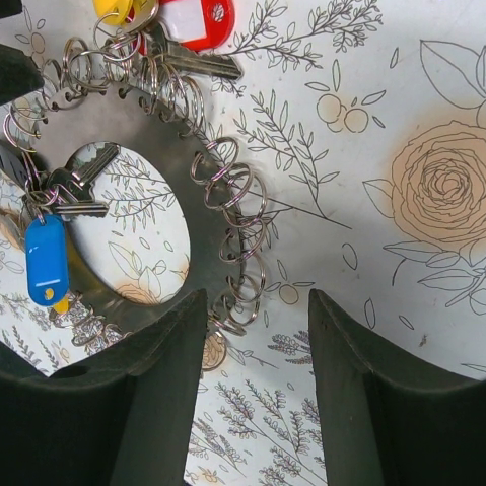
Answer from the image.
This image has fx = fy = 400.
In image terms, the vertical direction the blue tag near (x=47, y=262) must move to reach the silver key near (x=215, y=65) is up.
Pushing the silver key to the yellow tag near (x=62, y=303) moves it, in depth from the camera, farther
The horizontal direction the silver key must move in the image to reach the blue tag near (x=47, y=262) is left.
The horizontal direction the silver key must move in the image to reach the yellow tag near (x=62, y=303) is left.
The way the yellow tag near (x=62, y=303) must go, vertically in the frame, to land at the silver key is up.
